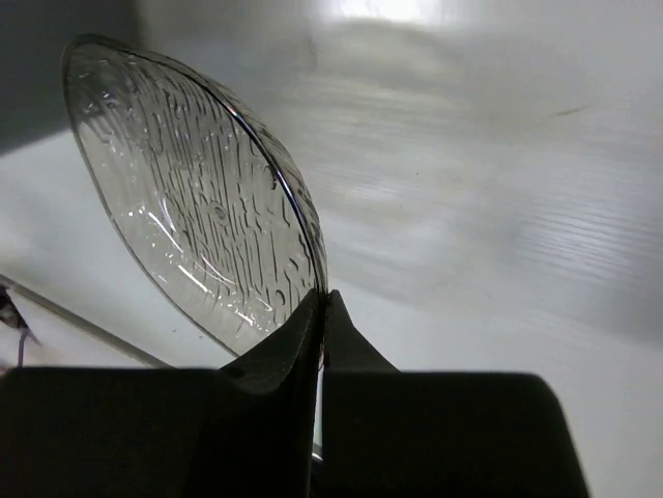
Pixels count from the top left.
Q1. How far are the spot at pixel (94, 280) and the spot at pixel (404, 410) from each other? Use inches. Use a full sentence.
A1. Measured in 3D, the distance from the spot at pixel (94, 280) to the spot at pixel (404, 410) is 19.7 inches.

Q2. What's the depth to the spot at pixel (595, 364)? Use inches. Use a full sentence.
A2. The spot at pixel (595, 364) has a depth from the camera of 7.9 inches.

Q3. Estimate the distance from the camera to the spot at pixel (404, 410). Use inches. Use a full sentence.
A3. The distance between the lens and the spot at pixel (404, 410) is 1.3 inches.

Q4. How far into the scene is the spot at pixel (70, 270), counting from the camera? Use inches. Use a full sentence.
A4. The distance between the lens and the spot at pixel (70, 270) is 18.3 inches.

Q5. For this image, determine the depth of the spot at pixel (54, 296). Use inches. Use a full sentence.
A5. Measured from the camera, the spot at pixel (54, 296) is 21.2 inches away.

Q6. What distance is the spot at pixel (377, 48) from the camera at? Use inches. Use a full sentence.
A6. Seen from the camera, the spot at pixel (377, 48) lies at a depth of 7.1 inches.

